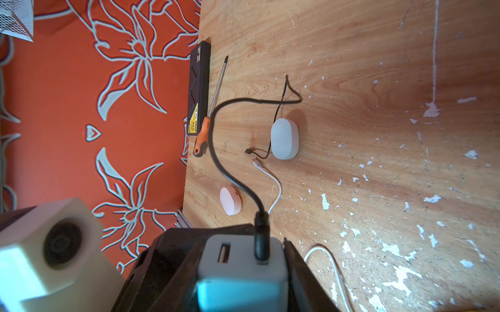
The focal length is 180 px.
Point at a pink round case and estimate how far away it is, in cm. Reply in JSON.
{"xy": [230, 199], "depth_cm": 36.5}
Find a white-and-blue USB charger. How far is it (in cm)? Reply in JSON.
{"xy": [241, 267], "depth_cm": 7.4}
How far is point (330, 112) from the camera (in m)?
0.236
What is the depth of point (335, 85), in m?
0.231
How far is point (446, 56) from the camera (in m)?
0.157
